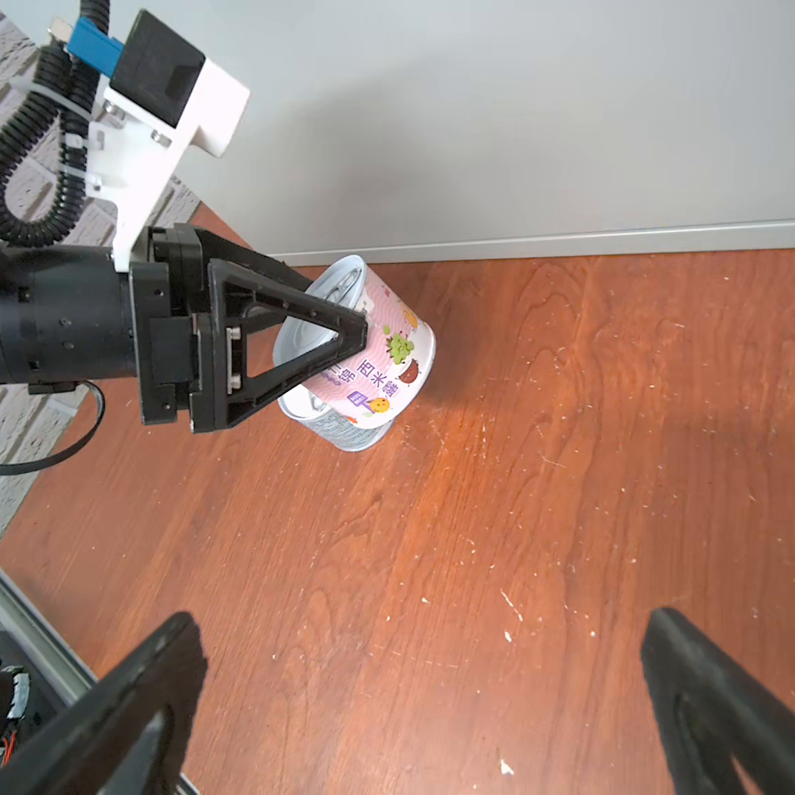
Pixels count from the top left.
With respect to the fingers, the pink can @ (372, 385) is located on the left.
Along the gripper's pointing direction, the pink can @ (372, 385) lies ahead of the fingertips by 0.163 meters.
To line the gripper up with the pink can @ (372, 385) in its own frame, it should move 0.024 meters left and 0.034 meters down.
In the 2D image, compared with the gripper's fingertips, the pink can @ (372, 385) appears higher.
